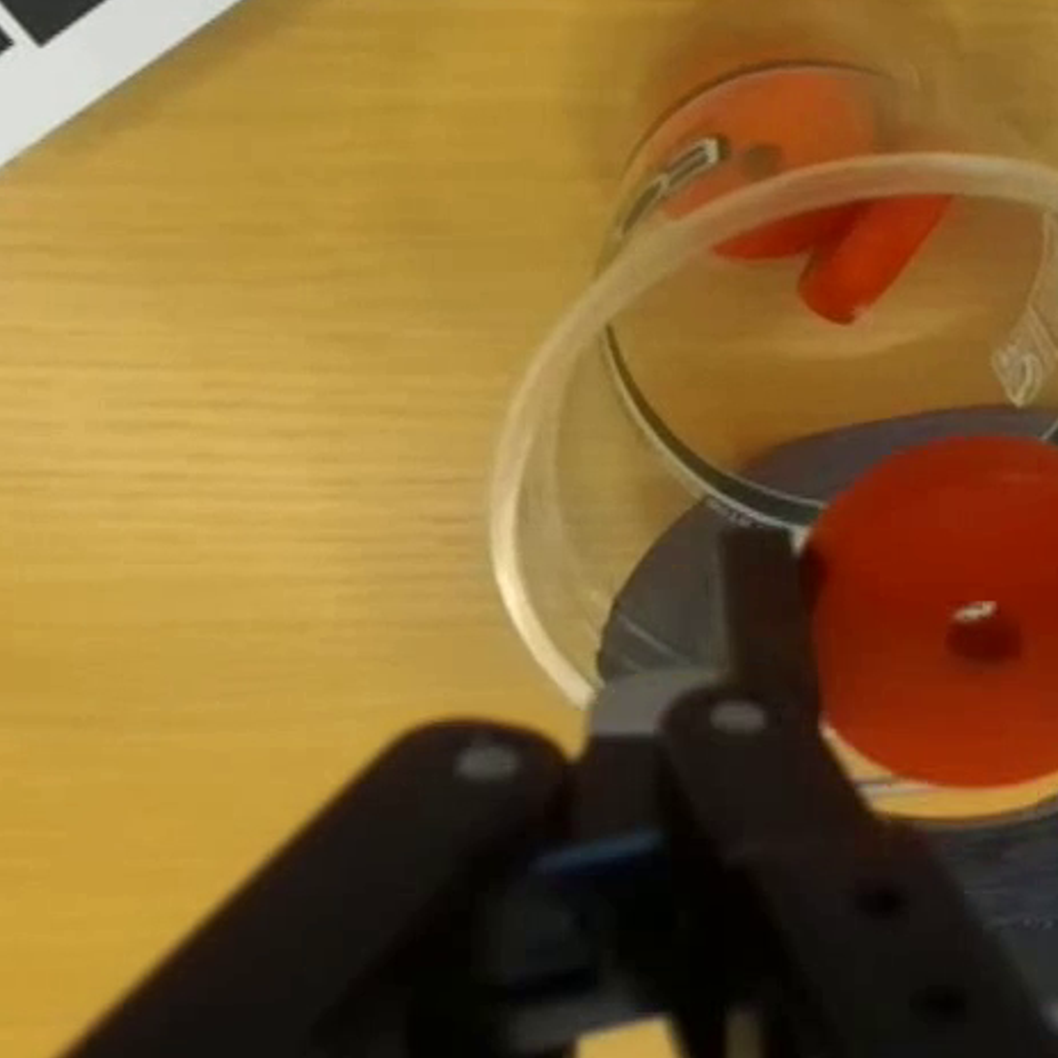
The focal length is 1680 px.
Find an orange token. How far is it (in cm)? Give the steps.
Position in the image: (981, 551)
Edges: (973, 440), (1003, 784)
Size in the image = √((1003 - 973)² + (784 - 440)²) = 345 px
Physical size ≈ 3.5 cm
Distance from the camera = focal length × physical size / size in the image = 1680 × 3.5 / 345 = 17.0 cm
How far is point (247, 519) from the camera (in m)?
0.33
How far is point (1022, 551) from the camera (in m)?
0.16
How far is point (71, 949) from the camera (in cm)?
40.2
